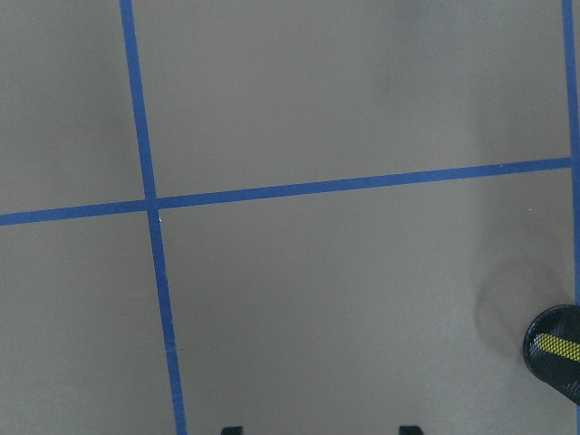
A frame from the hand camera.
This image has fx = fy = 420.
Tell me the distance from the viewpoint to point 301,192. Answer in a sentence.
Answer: Point 301,192 sits 387 millimetres from the camera.
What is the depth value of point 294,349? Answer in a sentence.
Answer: From the lens, point 294,349 is about 401 millimetres away.
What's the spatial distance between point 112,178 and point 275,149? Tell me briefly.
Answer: Straight-line distance, point 112,178 to point 275,149: 148 millimetres.
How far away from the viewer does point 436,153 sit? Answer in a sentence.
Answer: The camera sees point 436,153 at a depth of 392 millimetres.
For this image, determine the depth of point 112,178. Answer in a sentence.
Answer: The distance from the camera to point 112,178 comes out to 376 millimetres.
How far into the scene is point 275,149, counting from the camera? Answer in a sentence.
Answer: The range from the camera to point 275,149 is 382 millimetres.
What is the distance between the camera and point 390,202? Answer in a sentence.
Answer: By my estimate, point 390,202 is 393 millimetres from the camera.
